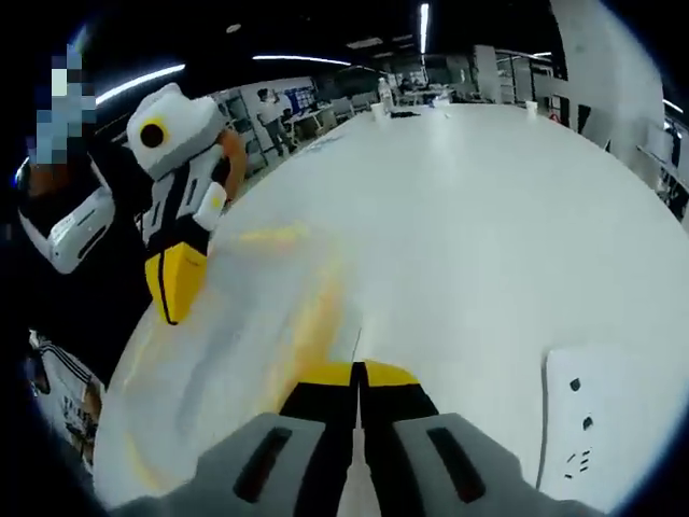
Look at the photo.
How far are point (x=483, y=294) and point (x=404, y=268) from each other?
[A] 0.079 meters [B] 0.332 meters [C] 0.038 meters [D] 0.162 meters

[A] 0.079 meters

In this picture, how far from the camera is the box at (x=248, y=323)?
[A] 0.321 meters [B] 0.207 meters [C] 0.770 meters [D] 0.497 meters

[B] 0.207 meters

In three-dimensional space, how far apart are the box at (x=248, y=323) and point (x=307, y=195)?
[A] 0.458 meters [B] 0.273 meters

[B] 0.273 meters

Compute the depth of point (x=483, y=294) in camera coordinates.
[A] 0.026 meters [B] 0.049 meters [C] 0.168 meters [D] 0.090 meters

[C] 0.168 meters

Is point (x=404, y=268) nearer the camera than point (x=307, y=195) is?
[A] Yes [B] No

[A] Yes

Which one is less deep in the scene, point (x=249, y=380) or point (x=539, y=338)?
[A] point (x=539, y=338) [B] point (x=249, y=380)

[A] point (x=539, y=338)

